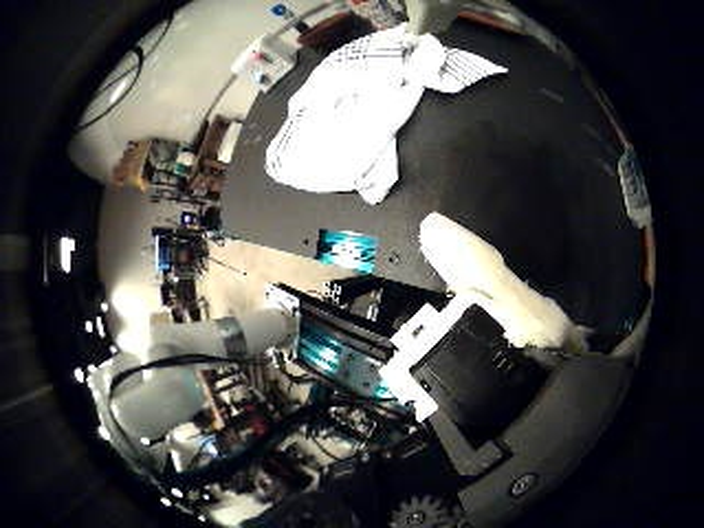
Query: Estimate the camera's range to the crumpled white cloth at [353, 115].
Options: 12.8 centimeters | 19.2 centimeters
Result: 19.2 centimeters
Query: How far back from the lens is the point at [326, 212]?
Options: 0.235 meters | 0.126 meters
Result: 0.235 meters
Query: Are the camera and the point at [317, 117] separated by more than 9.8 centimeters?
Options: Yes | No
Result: Yes
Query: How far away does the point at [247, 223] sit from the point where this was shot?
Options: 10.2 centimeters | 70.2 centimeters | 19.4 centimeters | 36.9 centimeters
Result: 36.9 centimeters
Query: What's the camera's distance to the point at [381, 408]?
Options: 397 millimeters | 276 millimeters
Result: 276 millimeters
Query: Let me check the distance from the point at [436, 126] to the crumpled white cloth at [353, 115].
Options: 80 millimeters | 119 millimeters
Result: 119 millimeters
